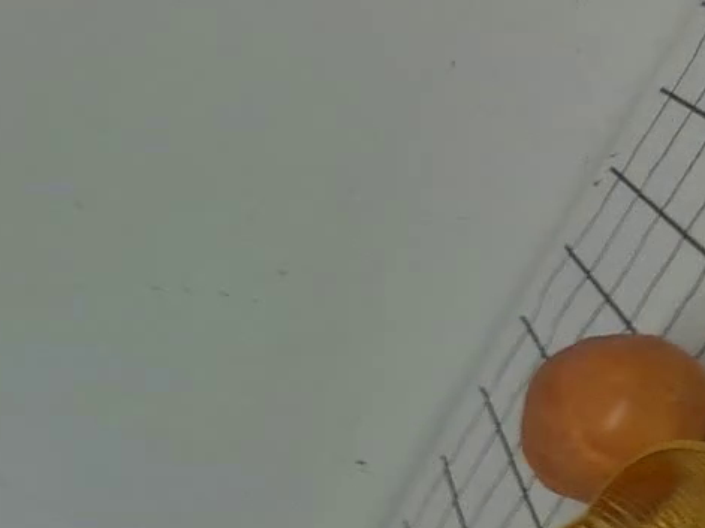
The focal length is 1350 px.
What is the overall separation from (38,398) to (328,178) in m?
0.213

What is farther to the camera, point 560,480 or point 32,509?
point 32,509

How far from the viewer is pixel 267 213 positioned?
2.529 feet

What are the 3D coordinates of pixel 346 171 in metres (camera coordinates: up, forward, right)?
(0.052, 0.771, -0.004)

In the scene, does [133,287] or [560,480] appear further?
[133,287]

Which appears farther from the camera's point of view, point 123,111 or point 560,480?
point 123,111

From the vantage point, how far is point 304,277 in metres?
0.787

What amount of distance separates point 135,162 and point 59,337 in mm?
113

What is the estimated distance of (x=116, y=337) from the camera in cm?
77.9

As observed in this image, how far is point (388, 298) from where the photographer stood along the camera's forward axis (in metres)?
0.800

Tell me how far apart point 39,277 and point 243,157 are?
0.441 ft

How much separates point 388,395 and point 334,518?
8.8 cm

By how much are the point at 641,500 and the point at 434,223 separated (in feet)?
1.084

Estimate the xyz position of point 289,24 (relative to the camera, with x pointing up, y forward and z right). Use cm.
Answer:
(12.9, 74.1, -3.4)

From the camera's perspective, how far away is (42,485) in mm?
797

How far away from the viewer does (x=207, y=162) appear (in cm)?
75.7

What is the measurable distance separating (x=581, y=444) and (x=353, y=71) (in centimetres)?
31.4

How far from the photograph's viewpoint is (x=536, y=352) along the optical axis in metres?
0.740

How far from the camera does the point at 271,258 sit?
0.780 m

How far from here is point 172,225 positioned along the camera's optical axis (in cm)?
76.4

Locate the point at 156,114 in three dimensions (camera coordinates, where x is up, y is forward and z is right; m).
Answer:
(0.083, 0.744, -0.108)
